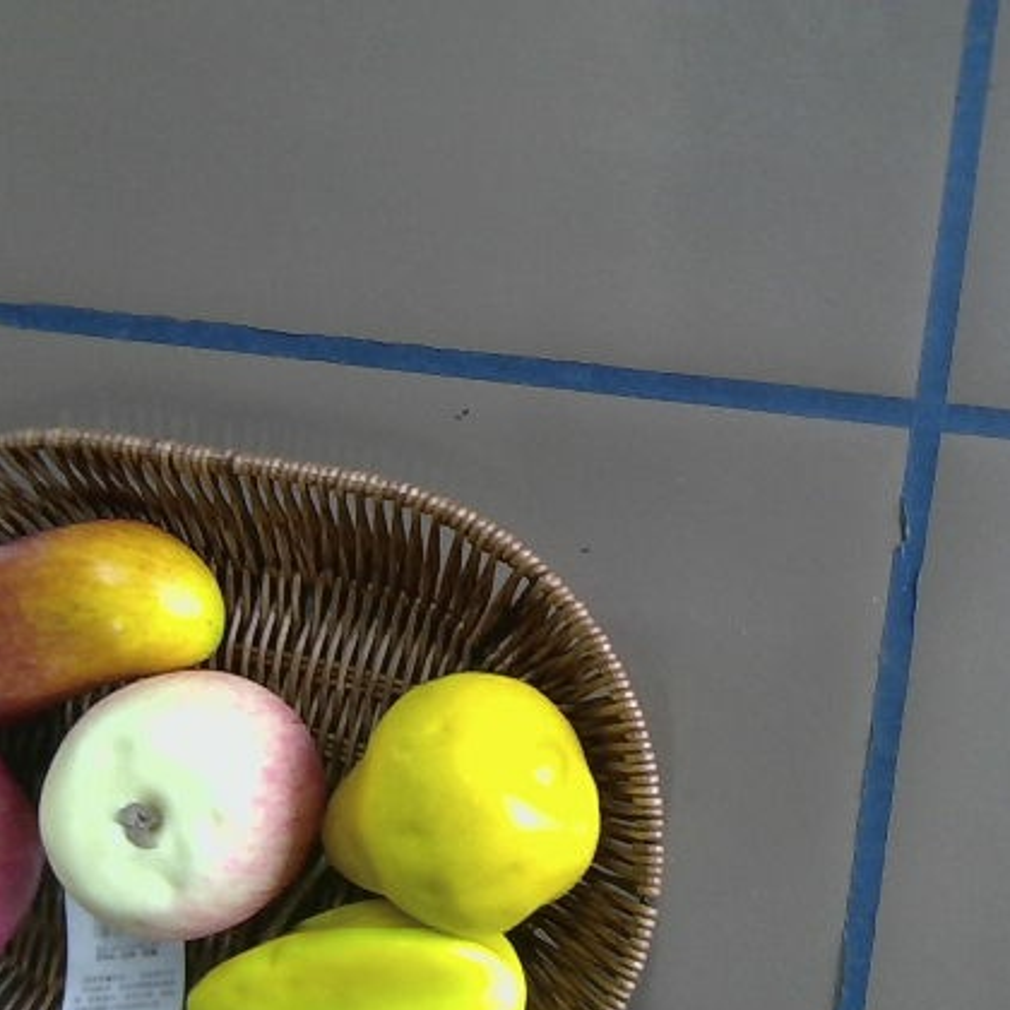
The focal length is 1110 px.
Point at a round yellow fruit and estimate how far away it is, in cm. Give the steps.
Pixel: (460, 818)
Opposite edges: (408, 913), (545, 695)
Size in the image = √((545 - 408)² + (913 - 695)²) = 257 px
True size ≈ 7.3 cm
Distance = focal length × true size / size in the image = 1110 × 7.3 / 257 = 31.5 cm
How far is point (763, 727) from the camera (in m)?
0.38
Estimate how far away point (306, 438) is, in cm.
39.3
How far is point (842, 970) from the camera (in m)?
0.37
